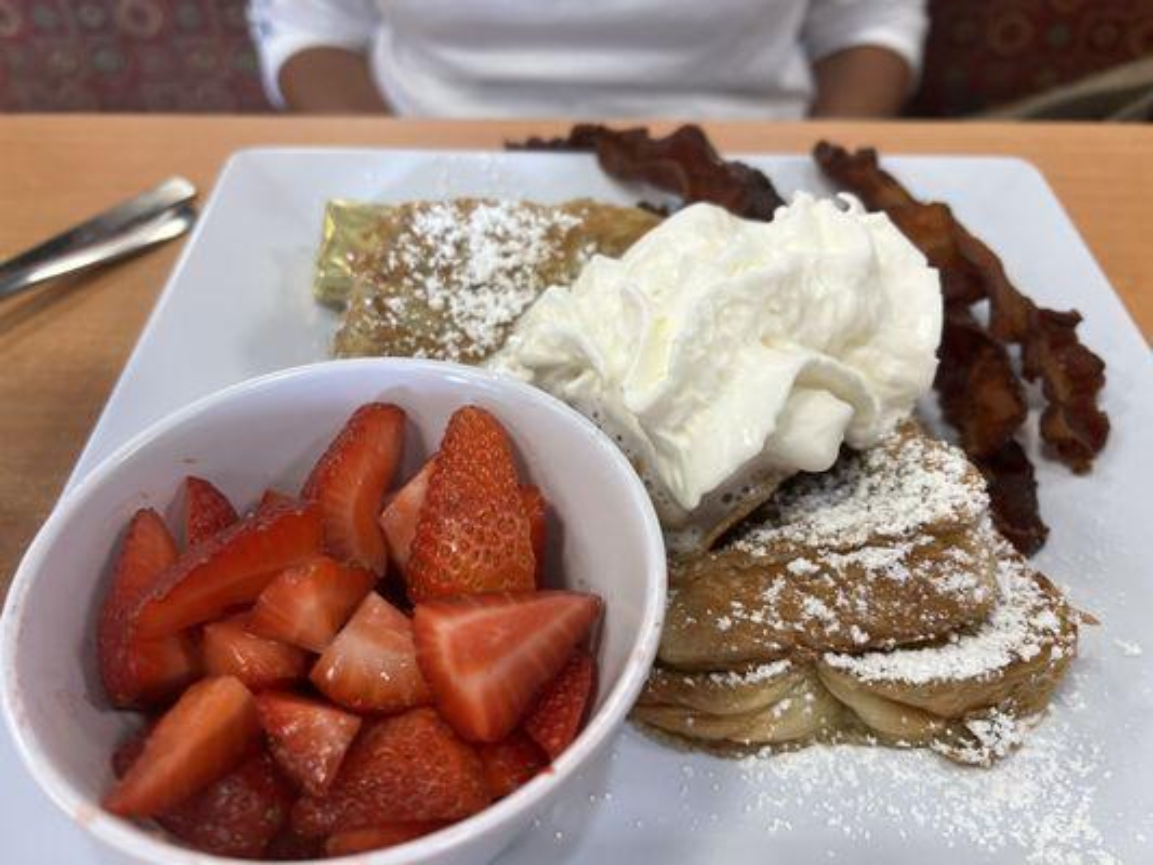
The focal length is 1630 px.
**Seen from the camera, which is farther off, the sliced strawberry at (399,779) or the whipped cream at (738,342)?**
The whipped cream.

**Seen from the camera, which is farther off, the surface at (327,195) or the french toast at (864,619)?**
The surface at (327,195).

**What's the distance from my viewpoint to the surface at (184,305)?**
45.1 cm.

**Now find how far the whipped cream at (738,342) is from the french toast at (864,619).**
6.9 cm.

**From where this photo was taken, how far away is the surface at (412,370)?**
35.8 cm.

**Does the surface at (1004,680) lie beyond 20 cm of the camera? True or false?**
True.

